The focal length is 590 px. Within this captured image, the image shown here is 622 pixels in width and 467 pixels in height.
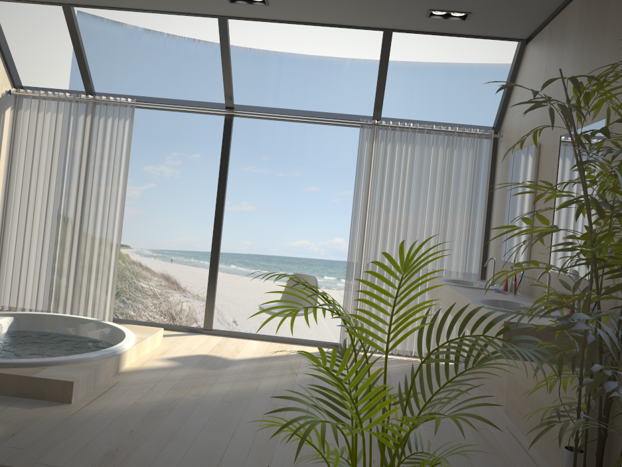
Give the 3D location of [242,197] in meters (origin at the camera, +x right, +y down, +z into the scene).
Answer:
(-1.82, -0.96, 15.63)

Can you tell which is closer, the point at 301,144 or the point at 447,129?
the point at 447,129

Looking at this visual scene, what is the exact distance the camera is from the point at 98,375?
3.68 metres

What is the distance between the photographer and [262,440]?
309 cm

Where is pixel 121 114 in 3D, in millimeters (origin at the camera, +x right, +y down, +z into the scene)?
(-1754, -1102, 5397)

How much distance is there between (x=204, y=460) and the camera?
109 inches

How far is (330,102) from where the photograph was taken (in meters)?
15.6

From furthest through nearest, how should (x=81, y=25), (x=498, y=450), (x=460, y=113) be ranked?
1. (x=460, y=113)
2. (x=81, y=25)
3. (x=498, y=450)

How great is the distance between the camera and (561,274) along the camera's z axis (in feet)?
11.6

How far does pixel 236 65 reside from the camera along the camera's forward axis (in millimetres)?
15463

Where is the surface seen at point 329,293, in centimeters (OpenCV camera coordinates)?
(49, 160, 1573)

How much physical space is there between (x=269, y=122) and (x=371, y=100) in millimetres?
2793

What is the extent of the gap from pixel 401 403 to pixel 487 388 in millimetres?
2974

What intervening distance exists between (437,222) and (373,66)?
11.2 m

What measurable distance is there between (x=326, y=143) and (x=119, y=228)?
1070 centimetres

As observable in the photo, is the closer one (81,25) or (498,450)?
(498,450)

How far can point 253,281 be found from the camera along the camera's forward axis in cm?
1576

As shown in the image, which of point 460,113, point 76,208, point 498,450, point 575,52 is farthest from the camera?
point 460,113

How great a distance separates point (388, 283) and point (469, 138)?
13.1ft

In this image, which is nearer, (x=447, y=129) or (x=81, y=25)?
(x=447, y=129)

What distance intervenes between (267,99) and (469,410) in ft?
42.0

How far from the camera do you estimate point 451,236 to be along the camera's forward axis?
17.2 feet

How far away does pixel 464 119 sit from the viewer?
591 inches
